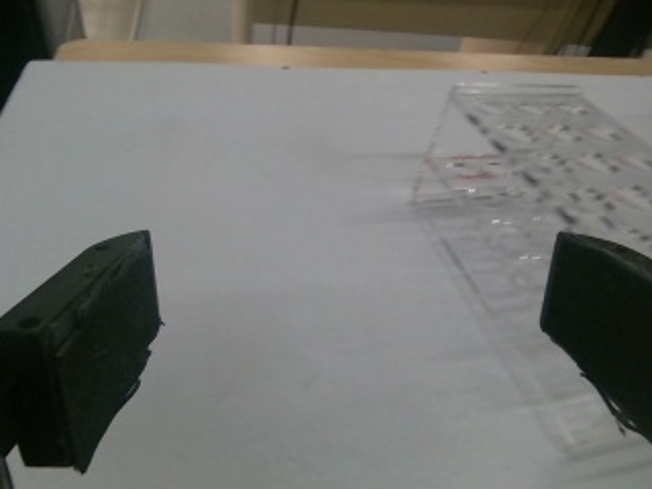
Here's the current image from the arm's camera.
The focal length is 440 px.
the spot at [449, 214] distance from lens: 27 cm
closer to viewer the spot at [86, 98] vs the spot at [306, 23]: the spot at [86, 98]
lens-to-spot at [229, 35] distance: 225 cm
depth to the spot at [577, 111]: 23 cm
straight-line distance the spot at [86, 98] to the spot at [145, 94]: 4 cm
